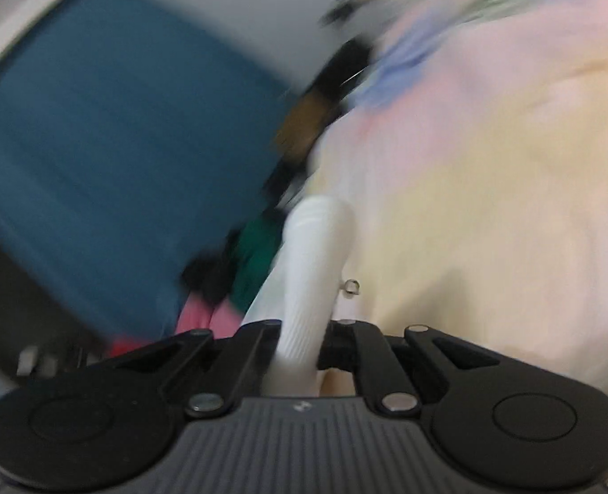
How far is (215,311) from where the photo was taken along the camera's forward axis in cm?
133.5

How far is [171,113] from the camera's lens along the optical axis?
156.8 cm

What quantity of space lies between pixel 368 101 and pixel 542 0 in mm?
412

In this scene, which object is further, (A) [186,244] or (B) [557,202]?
(A) [186,244]

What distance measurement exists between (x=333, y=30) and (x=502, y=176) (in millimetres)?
1467

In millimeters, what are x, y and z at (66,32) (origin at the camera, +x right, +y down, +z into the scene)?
(-1396, -1229, 1242)

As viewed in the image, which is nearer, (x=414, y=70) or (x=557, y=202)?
(x=557, y=202)

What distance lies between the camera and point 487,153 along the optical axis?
0.28m

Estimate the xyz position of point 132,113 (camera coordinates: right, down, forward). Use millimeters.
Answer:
(-907, -693, 1478)

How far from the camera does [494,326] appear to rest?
18.9 centimetres

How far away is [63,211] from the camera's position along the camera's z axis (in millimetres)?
1341

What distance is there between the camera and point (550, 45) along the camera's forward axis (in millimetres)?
244

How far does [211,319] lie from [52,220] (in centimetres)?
97.8

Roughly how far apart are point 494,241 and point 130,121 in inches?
69.37

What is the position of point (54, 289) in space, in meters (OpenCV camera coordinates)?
(-1.245, 0.227, 1.300)

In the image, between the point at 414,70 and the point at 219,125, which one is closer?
the point at 414,70

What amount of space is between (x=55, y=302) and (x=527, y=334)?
1.97m

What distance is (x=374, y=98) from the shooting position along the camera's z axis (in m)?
0.61

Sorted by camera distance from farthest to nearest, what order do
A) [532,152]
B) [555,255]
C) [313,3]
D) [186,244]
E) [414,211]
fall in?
[186,244]
[313,3]
[414,211]
[532,152]
[555,255]

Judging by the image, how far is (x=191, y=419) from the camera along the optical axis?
0.06m

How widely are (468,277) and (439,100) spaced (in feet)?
0.94

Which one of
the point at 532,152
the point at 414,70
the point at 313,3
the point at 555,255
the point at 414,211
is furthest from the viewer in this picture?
the point at 313,3

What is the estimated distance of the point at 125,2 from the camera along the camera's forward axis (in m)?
1.38
